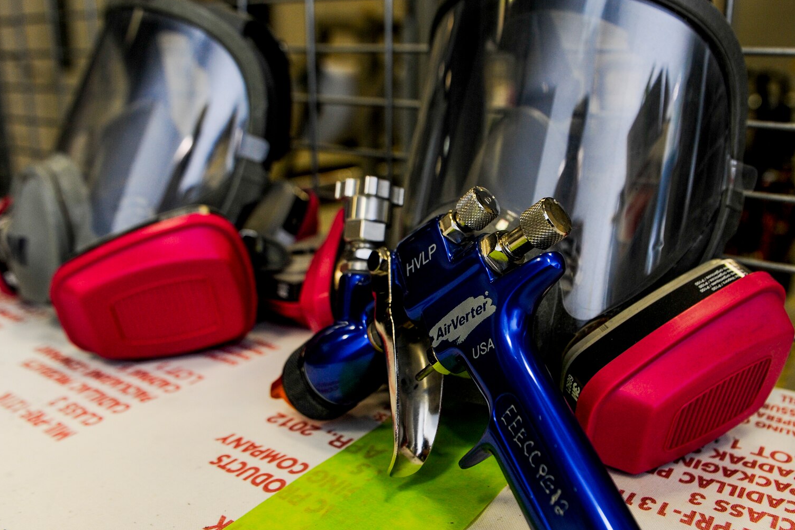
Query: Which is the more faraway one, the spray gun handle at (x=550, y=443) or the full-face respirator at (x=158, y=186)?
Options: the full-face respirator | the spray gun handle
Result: the full-face respirator
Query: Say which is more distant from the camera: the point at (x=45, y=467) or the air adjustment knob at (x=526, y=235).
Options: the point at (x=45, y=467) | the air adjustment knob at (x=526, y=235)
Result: the point at (x=45, y=467)
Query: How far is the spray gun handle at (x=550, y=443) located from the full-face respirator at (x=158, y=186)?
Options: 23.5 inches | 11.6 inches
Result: 11.6 inches
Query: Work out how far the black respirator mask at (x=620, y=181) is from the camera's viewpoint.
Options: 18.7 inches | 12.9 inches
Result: 12.9 inches
